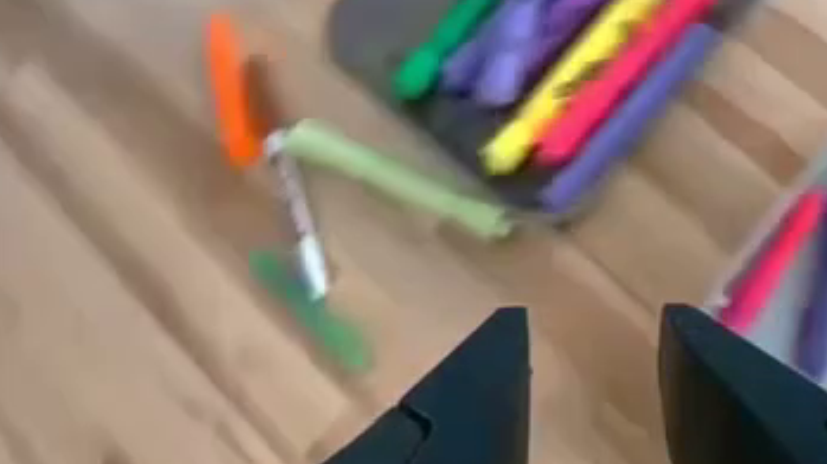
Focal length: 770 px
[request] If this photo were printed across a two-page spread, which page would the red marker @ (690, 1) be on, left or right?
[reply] Right.
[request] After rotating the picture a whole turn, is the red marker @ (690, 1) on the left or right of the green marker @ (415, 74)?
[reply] Right.
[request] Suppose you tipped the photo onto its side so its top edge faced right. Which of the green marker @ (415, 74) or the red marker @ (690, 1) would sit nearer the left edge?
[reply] The green marker.
